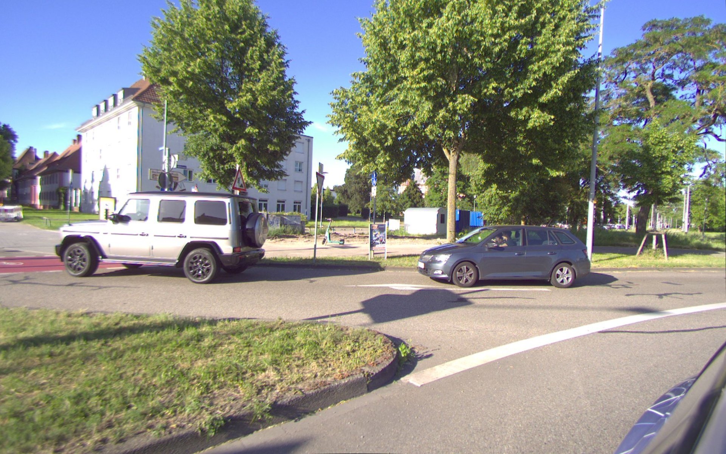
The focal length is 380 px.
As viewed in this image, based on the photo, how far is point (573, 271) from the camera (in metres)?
8.94

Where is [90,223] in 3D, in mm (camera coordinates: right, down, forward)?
(-6216, 7, 8713)

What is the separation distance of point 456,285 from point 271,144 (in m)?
12.3

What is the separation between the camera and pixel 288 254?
1384 cm

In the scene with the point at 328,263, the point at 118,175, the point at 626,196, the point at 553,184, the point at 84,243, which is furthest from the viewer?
the point at 118,175

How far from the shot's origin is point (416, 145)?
15.9 meters

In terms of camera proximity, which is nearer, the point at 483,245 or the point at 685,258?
the point at 483,245

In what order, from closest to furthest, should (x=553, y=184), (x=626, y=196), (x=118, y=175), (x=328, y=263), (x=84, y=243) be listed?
(x=84, y=243) → (x=328, y=263) → (x=553, y=184) → (x=626, y=196) → (x=118, y=175)

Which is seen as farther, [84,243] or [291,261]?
[291,261]

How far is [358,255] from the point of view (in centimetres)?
1354

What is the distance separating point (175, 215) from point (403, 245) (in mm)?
11919

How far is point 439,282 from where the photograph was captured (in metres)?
8.97

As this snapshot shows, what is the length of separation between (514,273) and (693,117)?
26095 millimetres

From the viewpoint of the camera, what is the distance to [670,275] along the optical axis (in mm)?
11288

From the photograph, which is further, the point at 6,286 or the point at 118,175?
the point at 118,175

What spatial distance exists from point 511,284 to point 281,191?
45.5 m

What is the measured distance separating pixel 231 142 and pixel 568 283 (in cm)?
1725

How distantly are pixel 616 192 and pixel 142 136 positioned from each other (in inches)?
1790

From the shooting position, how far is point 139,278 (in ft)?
26.9

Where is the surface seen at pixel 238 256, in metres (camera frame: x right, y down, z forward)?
(-2.57, 0.70, 8.05)

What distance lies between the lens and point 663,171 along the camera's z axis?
15.9m

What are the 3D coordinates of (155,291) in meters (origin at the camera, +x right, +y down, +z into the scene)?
(-3.76, 1.22, 6.98)

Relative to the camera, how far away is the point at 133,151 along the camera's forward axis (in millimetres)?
39071
